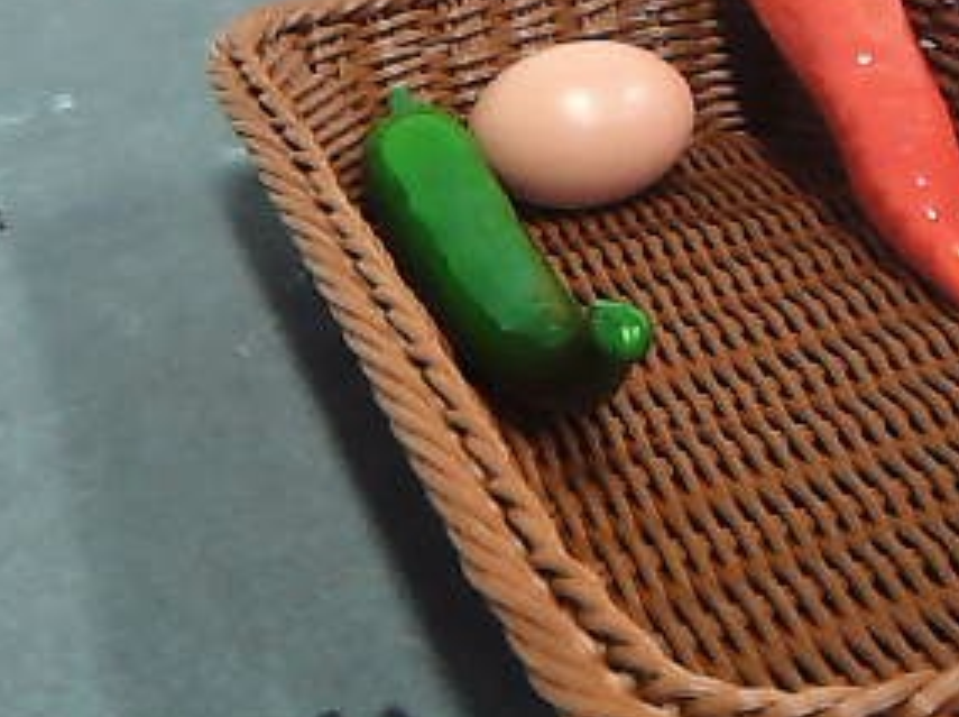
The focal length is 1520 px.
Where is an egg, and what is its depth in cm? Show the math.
Position in the image: (577, 126)
Edge pixels: (542, 48), (634, 193)
Size in pixels = √((634 - 542)² + (193 - 48)²) = 172 px
Physical size ≈ 4.5 cm
Distance from the camera = focal length × physical size / size in pixels = 1520 × 4.5 / 172 = 39.8 cm
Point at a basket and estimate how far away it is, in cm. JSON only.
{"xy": [610, 654], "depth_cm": 20.6}
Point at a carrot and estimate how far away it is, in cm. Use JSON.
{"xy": [876, 65], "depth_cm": 37.7}
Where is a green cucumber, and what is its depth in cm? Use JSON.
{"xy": [482, 260], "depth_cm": 34.8}
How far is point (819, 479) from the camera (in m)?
0.314
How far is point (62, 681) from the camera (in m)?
0.303
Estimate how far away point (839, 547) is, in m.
0.297
